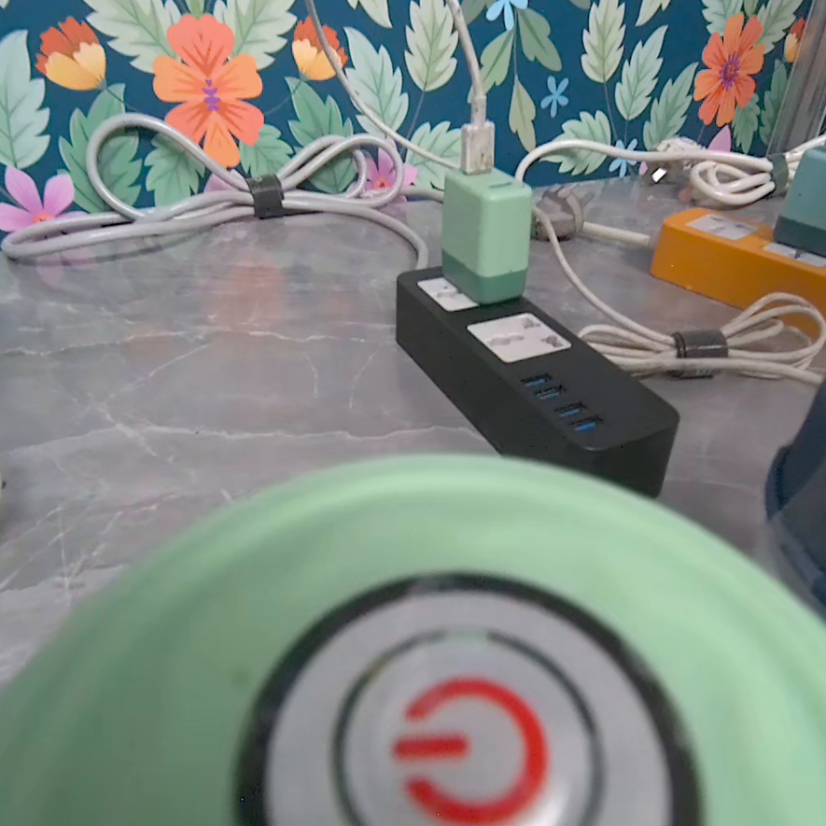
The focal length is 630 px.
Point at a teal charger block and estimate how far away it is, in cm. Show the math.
Pixel: (484, 199)
Endpoints: (442, 235), (529, 238)
Apparent span = sqrt((529 - 442)**2 + (238 - 235)**2) = 87 px
Real span ~ 4.0 cm
Distance = focal length * real span / apparent span = 630 * 4.0 / 87 = 29.0 cm
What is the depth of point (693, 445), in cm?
26.9
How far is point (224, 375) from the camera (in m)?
0.300
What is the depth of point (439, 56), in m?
0.477
